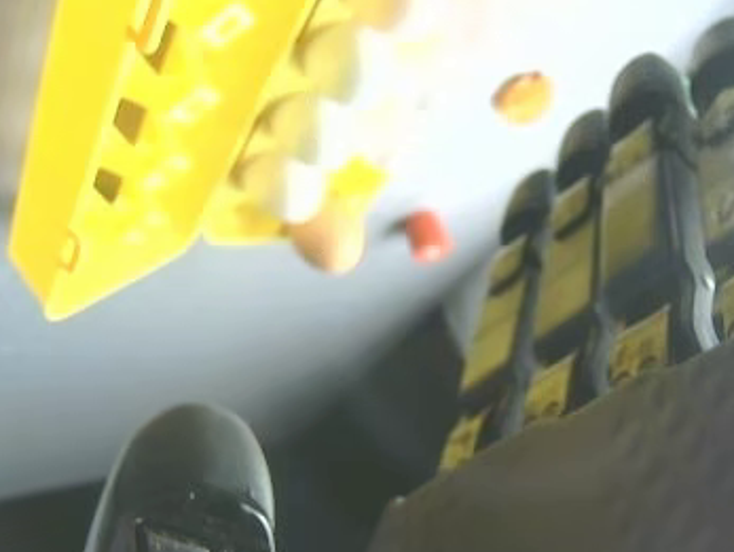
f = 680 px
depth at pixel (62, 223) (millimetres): 276
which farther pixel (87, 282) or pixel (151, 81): pixel (87, 282)
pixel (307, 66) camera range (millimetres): 282
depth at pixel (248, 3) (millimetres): 248
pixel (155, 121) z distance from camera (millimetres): 270
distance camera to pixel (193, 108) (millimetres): 279
